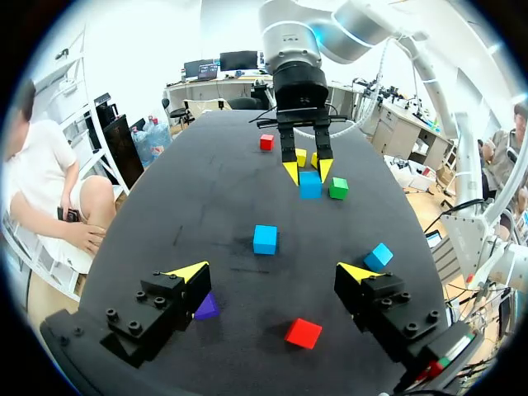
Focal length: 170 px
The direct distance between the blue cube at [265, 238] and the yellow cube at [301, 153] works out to 237 mm.
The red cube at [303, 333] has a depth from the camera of 145 mm.
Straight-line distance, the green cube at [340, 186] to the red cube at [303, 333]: 260 mm.
